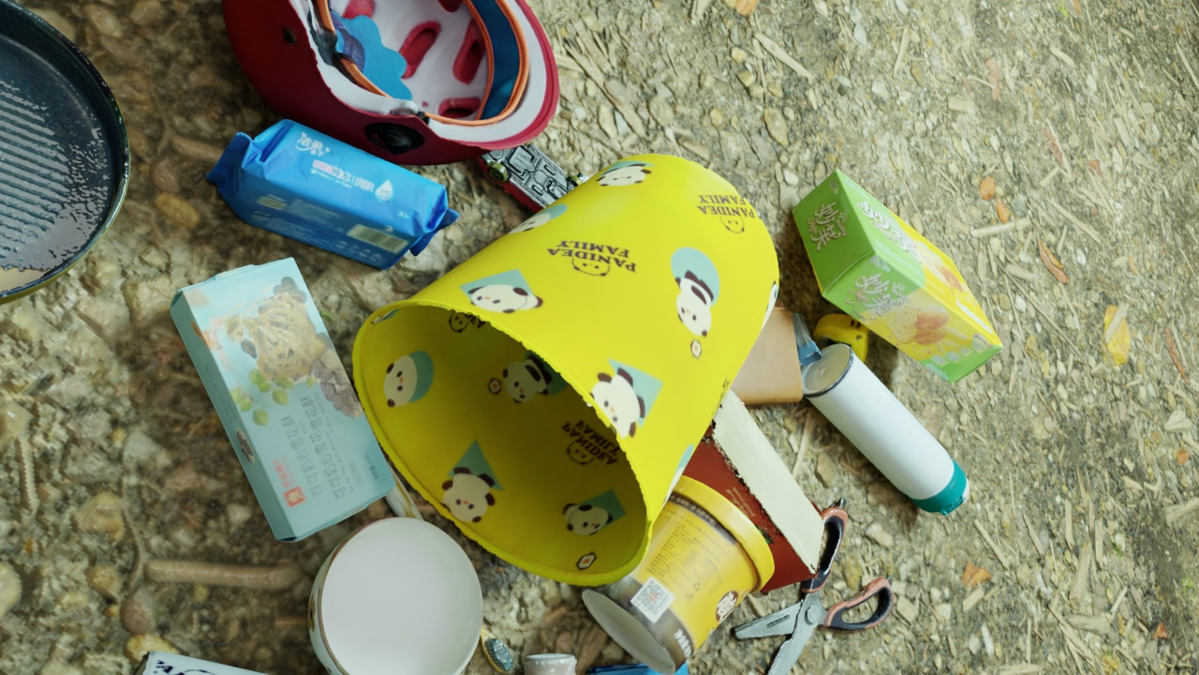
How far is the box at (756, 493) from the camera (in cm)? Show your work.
Opposite edges: (707, 428), (809, 579)
Actual size parallel to the image plane ≈ 15.8 cm
Apparent size = √((809 − 707)² + (579 − 428)²) = 182 px
Focal length ≈ 860 px
Distance from the camera = focal length × actual size ÷ apparent size = 860 × 15.8 ÷ 182 = 74.7 cm
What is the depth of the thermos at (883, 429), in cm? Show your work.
Opposite edges: (802, 347), (954, 509)
Actual size parallel to the image plane ≈ 23.2 cm
Apparent size = √((954 − 802)² + (509 − 347)²) = 222 px
Distance from the camera = focal length × actual size ÷ apparent size = 860 × 23.2 ÷ 222 = 89.9 cm
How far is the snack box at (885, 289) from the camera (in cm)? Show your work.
Opposite edges: (797, 204), (989, 358)
Actual size parallel to the image plane ≈ 26.0 cm
Apparent size = √((989 − 797)² + (358 − 204)²) = 246 px
Distance from the camera = focal length × actual size ÷ apparent size = 860 × 26.0 ÷ 246 = 90.9 cm
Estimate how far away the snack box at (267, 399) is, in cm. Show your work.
Opposite edges: (223, 272), (341, 521)
Actual size parallel to the image plane ≈ 18.2 cm
Apparent size = √((341 − 223)² + (521 − 272)²) = 276 px
Distance from the camera = focal length × actual size ÷ apparent size = 860 × 18.2 ÷ 276 = 56.7 cm
